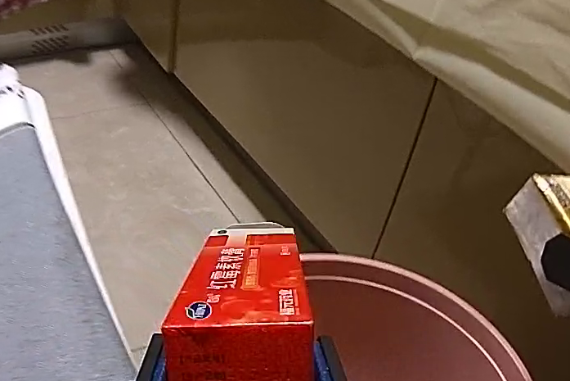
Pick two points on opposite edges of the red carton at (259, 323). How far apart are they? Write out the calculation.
Actual size ≈ 3.3 cm
Edge pixels: (160, 327), (314, 321)
Size in the image = √((314 − 160)² + (327 − 321)²) = 154 px
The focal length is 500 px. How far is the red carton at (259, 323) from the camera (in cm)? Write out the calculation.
Distance from the camera = focal length × actual size ÷ size in the image = 500 × 3.3 ÷ 154 = 10.7 cm
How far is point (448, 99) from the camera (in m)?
0.408
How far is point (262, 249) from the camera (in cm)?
16.8
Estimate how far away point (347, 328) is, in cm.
37.8
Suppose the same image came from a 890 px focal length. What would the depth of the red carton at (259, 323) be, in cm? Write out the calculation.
Distance from the camera = focal length × actual size ÷ size in the image = 890 × 3.3 ÷ 154 = 19.1 cm
